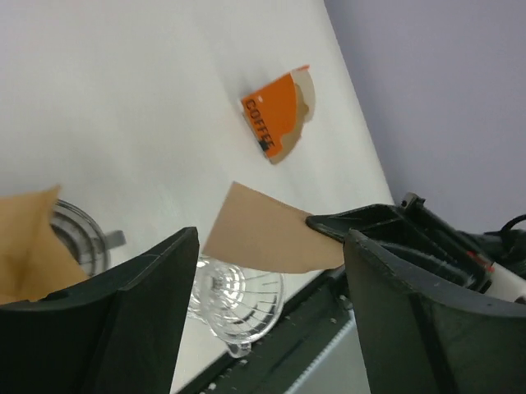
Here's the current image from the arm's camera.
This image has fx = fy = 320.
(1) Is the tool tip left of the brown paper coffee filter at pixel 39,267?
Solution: no
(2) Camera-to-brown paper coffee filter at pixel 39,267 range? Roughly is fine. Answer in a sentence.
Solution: From the viewpoint of this photo, the brown paper coffee filter at pixel 39,267 is 254 millimetres away.
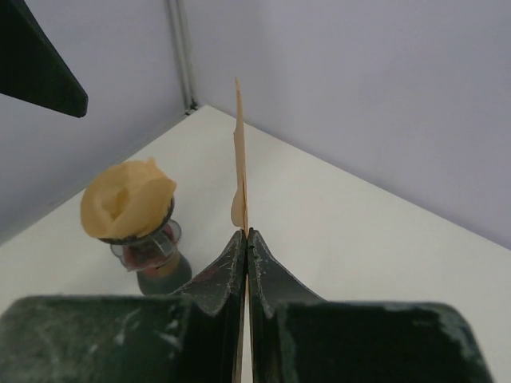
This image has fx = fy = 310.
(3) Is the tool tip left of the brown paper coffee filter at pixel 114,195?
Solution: no
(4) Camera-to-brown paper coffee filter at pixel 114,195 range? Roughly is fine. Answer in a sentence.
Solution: From the viewpoint of this photo, the brown paper coffee filter at pixel 114,195 is 397 millimetres away.
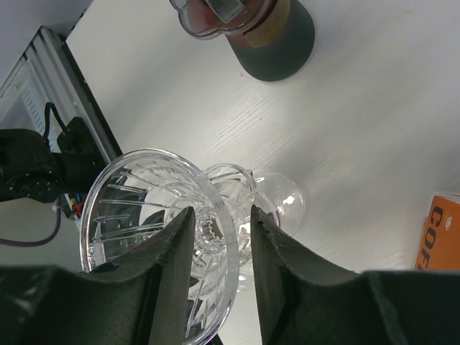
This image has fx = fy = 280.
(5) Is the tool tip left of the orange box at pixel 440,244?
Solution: yes
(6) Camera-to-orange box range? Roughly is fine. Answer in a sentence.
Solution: From the viewpoint of this photo, the orange box is 219 millimetres away.
